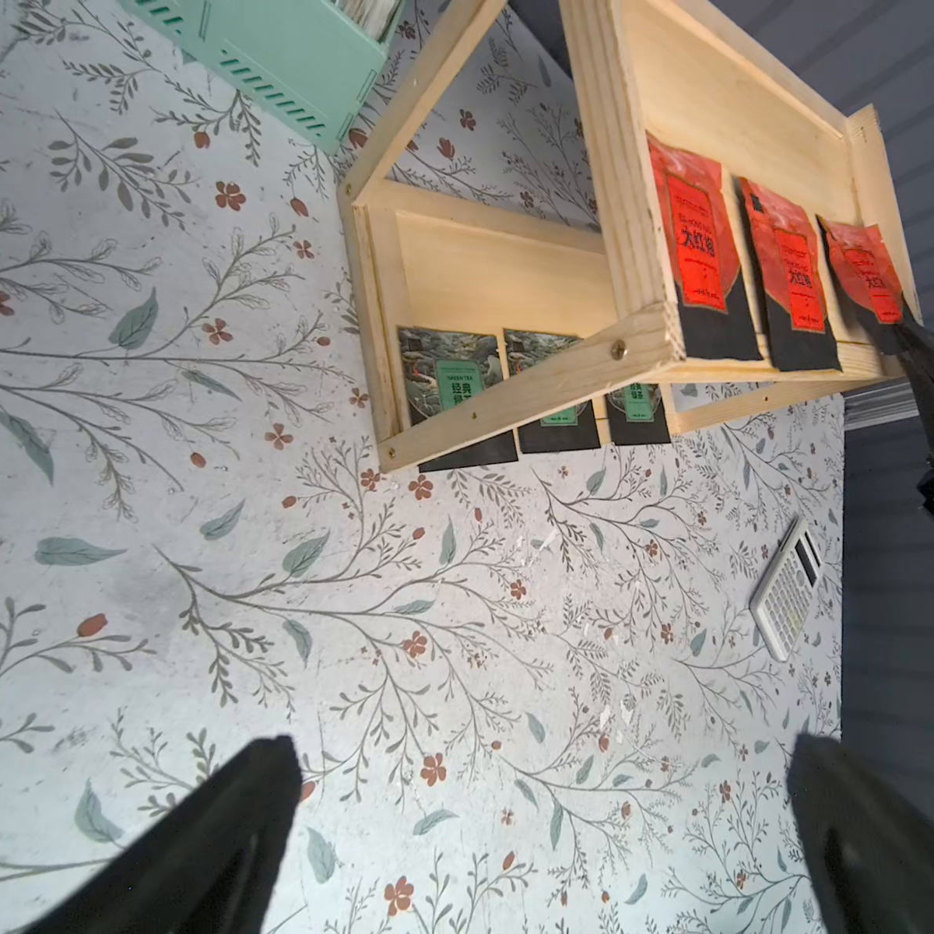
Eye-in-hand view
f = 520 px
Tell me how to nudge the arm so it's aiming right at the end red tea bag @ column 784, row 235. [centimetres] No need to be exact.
Right: 12 cm; up: 7 cm
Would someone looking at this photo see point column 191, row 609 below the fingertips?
No
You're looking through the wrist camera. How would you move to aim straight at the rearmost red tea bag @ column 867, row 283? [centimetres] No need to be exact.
Right: 21 cm; up: 4 cm
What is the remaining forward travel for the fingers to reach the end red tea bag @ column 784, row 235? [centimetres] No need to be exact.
Around 22 cm
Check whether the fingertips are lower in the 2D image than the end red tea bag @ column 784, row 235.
Yes
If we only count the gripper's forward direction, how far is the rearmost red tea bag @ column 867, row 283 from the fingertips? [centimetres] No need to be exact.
Around 28 cm
